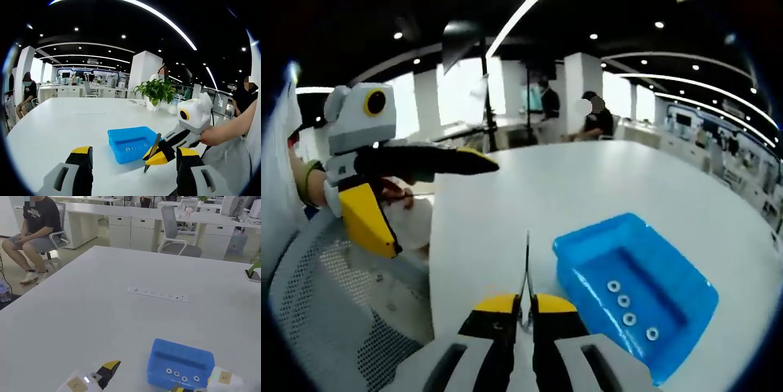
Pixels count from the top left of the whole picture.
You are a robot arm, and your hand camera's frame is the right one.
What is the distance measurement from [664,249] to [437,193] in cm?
47.3

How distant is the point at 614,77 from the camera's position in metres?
3.289

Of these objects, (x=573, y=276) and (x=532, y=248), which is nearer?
(x=573, y=276)

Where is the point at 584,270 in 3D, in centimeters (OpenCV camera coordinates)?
(7.2, 7.3, 18.7)

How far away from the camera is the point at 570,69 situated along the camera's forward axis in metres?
2.735

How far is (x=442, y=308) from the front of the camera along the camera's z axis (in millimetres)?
155

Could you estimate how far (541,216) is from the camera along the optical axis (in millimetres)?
293

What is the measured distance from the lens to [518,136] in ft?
7.826

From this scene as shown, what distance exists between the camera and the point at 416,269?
190mm

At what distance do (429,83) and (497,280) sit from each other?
4400 millimetres

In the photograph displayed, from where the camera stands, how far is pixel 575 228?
0.262 meters

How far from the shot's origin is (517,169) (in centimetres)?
49.5

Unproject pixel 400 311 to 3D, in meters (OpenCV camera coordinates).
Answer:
(-0.145, 0.120, 0.136)

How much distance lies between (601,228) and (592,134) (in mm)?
1958

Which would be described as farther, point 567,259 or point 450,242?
point 450,242

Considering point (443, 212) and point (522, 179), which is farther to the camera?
point (522, 179)

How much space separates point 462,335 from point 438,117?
431.5 centimetres

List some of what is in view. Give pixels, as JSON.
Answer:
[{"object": "tweezers", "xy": [527, 260]}]
